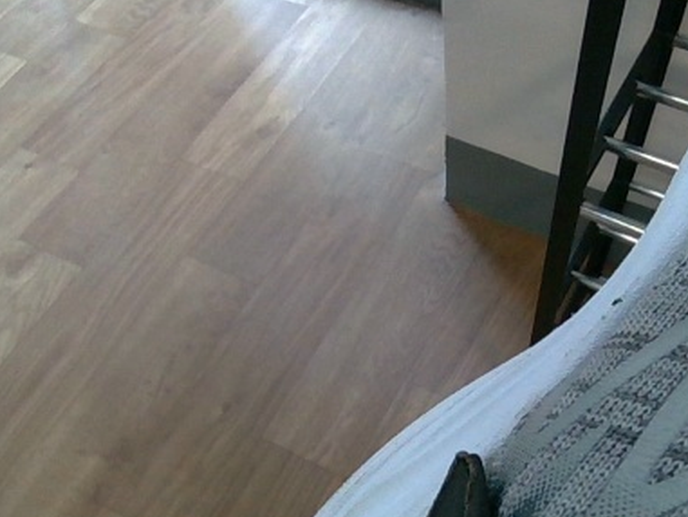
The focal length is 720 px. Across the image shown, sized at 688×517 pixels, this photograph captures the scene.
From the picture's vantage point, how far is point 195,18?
1.179 meters

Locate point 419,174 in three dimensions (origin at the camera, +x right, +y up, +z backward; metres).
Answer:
(0.099, 0.107, -0.932)

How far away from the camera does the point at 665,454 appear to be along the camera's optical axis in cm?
6.8

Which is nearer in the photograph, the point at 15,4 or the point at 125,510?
the point at 125,510

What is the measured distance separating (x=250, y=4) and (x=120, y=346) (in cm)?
61.1

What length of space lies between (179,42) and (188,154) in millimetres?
236

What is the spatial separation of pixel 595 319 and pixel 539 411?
0.026 metres

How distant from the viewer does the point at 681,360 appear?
0.081 meters

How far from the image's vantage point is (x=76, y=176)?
1016mm

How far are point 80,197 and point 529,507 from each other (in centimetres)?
98.6

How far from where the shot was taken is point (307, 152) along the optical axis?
98.2 cm

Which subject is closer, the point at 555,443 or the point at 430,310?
the point at 555,443

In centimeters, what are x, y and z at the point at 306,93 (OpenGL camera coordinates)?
(-5.0, 23.1, -105.2)

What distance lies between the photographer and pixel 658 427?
0.072 meters

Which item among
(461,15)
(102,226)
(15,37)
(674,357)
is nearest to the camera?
(674,357)

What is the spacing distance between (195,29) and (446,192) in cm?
51.4

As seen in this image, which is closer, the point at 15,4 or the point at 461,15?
the point at 461,15

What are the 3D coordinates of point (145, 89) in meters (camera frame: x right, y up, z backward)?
(-0.282, 0.241, -1.099)

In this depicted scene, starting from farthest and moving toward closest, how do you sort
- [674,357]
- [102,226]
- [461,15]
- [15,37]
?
[15,37] → [102,226] → [461,15] → [674,357]

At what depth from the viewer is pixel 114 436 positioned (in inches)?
30.50

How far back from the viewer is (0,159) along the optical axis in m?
1.055

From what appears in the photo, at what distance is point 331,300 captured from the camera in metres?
0.836

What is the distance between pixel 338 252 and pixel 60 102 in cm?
50.9
